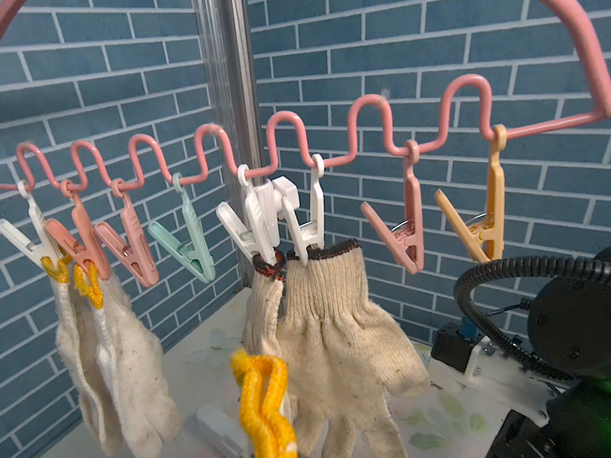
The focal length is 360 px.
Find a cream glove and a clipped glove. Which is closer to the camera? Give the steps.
Cream glove: at (130, 353), depth ≈ 32.2 cm
Clipped glove: at (352, 360), depth ≈ 26.5 cm
Depths: 26.5 < 32.2
Closer: clipped glove
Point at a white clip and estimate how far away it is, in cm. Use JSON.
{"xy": [302, 237], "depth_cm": 24.8}
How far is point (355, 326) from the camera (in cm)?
26.0
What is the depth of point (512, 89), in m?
0.502
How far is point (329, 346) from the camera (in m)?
0.272
